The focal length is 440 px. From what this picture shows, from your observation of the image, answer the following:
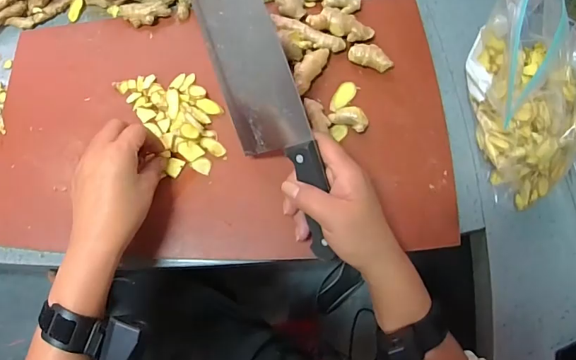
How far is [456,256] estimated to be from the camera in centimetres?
47.5

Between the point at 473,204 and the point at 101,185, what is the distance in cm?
38.3

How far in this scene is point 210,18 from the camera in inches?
15.63

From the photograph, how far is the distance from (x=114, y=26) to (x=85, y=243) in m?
0.299

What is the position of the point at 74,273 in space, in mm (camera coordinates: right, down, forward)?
(-173, 83, 328)

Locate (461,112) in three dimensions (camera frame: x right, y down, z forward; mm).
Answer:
(208, -68, 477)

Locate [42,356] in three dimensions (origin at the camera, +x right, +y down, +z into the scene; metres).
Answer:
(-0.193, 0.161, 0.307)

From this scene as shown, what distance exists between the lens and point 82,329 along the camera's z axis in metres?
0.322

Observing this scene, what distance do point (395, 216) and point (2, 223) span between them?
435 millimetres

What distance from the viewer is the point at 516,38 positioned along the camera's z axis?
0.340 meters

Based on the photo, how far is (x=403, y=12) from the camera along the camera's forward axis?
493mm

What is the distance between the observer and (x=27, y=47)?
1.589 ft

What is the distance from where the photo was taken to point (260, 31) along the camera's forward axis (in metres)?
0.370

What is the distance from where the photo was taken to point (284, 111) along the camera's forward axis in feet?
1.269

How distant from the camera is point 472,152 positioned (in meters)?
0.467
